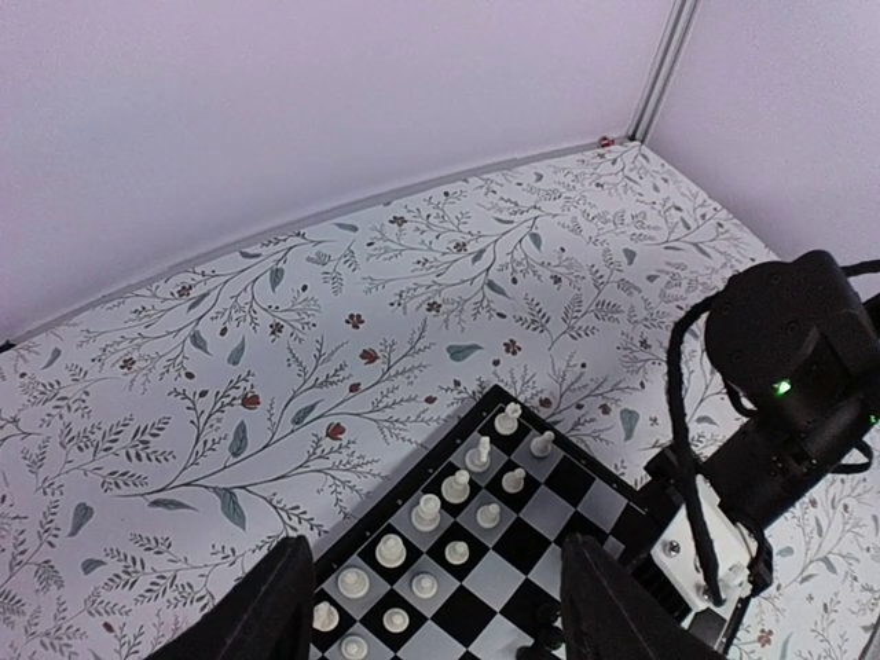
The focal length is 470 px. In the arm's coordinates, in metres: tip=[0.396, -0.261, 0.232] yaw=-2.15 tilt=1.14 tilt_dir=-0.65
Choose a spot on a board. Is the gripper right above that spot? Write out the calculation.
Board: pixel (481, 612)
Where the gripper would land: (394, 616)
Offset right in the picture ≈ 0.055 m
Offset up in the picture ≈ 0.003 m
Picture right, in the arm's axes = (cos(yaw), sin(yaw)) = (cos(-2.15), sin(-2.15)) = (-0.547, -0.837)
Picture up, in the arm's axes = (-sin(yaw), cos(yaw)) = (0.837, -0.547)
Move = offset right × picture right + offset up × picture up = 0.055 × (-0.547, -0.837) + 0.003 × (0.837, -0.547) = (-0.028, -0.048) m
Target = tip + move = (0.396, -0.261) + (-0.028, -0.048) = (0.368, -0.309) m
Length of the move = √((-0.028)² + (-0.048)²) = 0.056 m
Lined up (within 0.02 m)? 0.056 ≥ 0.02, so no
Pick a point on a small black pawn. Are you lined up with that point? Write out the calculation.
Small black pawn: pixel (552, 638)
Where the gripper would land: (394, 616)
Offset right in the picture ≈ 0.101 m
Offset up in the picture ≈ -0.018 m
Picture right, in the arm's axes = (cos(yaw), sin(yaw)) = (cos(-2.15), sin(-2.15)) = (-0.547, -0.837)
Picture up, in the arm's axes = (-sin(yaw), cos(yaw)) = (0.837, -0.547)
Move = offset right × picture right + offset up × picture up = 0.101 × (-0.547, -0.837) + (-0.018) × (0.837, -0.547) = (-0.070, -0.075) m
Target = tip + move = (0.396, -0.261) + (-0.070, -0.075) = (0.326, -0.336) m
Length of the move = √((-0.070)² + (-0.075)²) = 0.103 m
Lined up (within 0.02 m)? 0.103 ≥ 0.02, so no
